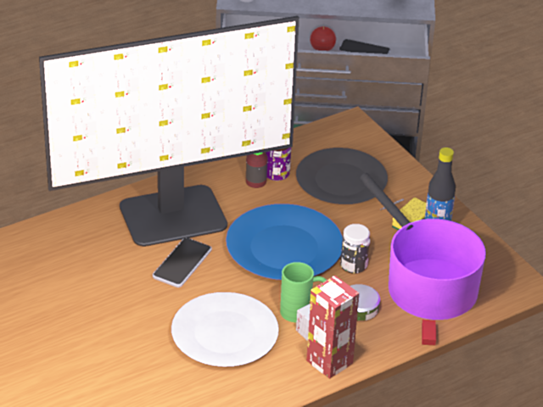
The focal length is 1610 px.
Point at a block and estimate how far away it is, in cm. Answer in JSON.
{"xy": [428, 332], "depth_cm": 337.2}
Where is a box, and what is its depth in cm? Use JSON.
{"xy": [332, 326], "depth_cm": 319.4}
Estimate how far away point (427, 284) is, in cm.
336.9
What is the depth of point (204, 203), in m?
3.692
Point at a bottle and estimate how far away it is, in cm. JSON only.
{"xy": [256, 170], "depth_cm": 372.3}
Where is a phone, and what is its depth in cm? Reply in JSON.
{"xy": [181, 262], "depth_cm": 353.3}
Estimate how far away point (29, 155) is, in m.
5.173
